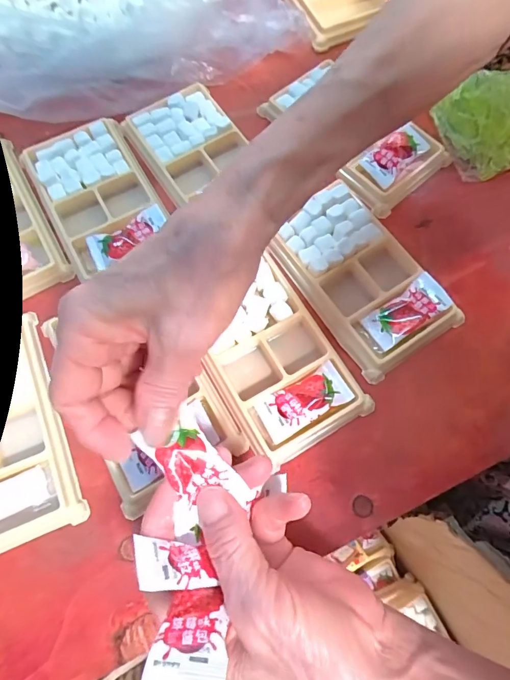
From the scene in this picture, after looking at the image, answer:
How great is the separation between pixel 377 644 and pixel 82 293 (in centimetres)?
17.9

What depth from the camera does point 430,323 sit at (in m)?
0.256

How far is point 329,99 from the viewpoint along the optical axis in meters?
0.161

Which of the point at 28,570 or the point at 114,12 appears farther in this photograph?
the point at 114,12

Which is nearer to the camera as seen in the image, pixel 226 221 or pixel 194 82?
pixel 226 221

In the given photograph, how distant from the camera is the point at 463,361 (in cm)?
26.1

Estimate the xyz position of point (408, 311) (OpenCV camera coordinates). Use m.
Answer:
(0.098, -0.018, 0.258)

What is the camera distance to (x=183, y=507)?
183mm

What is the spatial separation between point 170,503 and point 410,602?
424mm

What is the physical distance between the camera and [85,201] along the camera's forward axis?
29.6 centimetres

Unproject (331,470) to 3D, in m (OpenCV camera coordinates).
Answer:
(0.046, 0.078, 0.242)

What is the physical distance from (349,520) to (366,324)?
12.0 cm

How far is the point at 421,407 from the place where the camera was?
254 mm

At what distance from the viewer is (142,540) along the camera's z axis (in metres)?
0.172

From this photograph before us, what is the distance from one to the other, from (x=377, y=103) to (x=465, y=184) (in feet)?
0.563

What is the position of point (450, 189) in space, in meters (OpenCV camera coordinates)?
(0.147, -0.113, 0.304)

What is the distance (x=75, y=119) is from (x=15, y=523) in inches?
11.82

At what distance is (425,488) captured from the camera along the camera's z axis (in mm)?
237

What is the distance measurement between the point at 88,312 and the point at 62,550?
159 mm

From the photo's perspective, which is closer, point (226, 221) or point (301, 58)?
point (226, 221)

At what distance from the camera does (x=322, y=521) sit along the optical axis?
0.231m

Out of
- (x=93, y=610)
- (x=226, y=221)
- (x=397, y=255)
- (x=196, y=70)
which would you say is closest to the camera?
(x=226, y=221)

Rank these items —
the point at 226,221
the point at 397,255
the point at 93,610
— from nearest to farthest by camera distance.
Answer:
the point at 226,221 → the point at 93,610 → the point at 397,255
